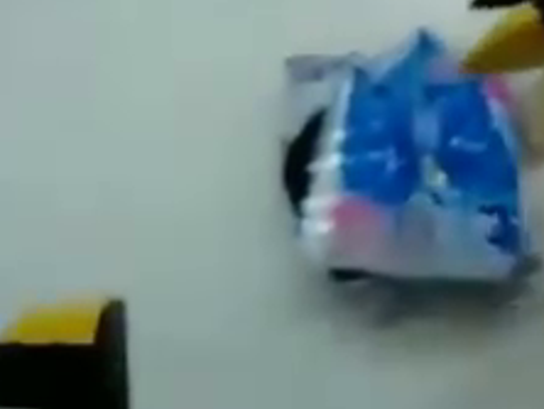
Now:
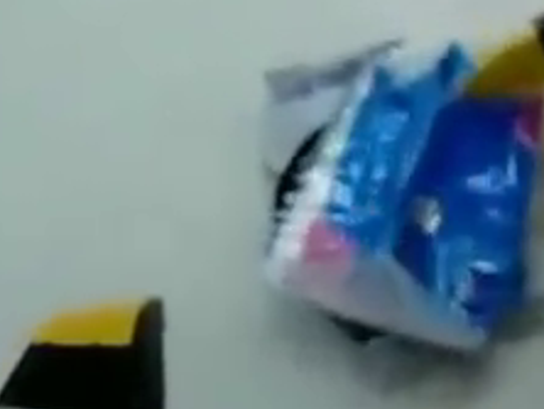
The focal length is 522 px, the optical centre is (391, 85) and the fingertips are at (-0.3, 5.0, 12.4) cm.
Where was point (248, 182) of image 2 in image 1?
[262, 155]
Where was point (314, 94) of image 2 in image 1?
[324, 77]
